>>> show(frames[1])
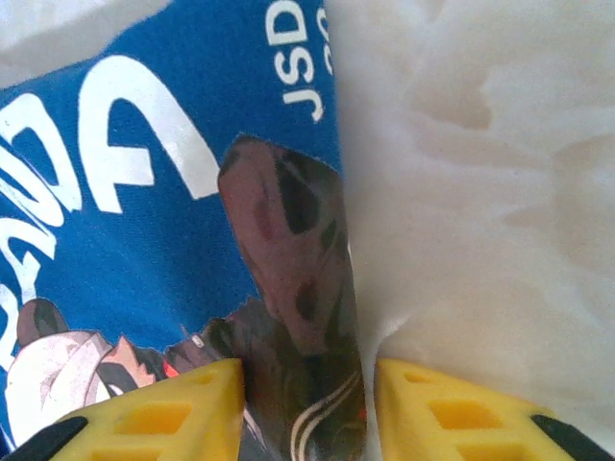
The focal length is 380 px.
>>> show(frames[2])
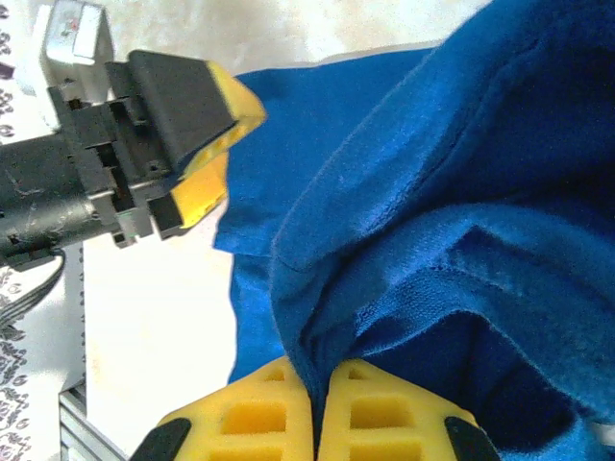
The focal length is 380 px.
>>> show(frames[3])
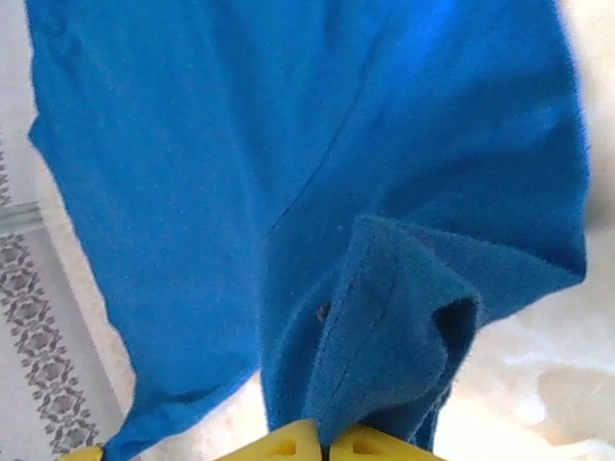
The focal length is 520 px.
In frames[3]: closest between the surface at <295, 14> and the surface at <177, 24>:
The surface at <295, 14>.
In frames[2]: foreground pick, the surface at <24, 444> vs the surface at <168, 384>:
The surface at <168, 384>.
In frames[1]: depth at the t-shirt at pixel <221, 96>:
7.1 cm.
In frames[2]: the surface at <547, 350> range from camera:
8.7 cm.
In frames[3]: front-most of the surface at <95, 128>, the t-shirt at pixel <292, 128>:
The t-shirt at pixel <292, 128>.
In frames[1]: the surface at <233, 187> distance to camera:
7.5 cm.
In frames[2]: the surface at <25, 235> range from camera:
17.2 cm.
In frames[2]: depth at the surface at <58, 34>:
20.0 cm.
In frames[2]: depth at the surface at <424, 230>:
8.4 cm.
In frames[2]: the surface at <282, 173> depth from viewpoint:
24.3 cm.
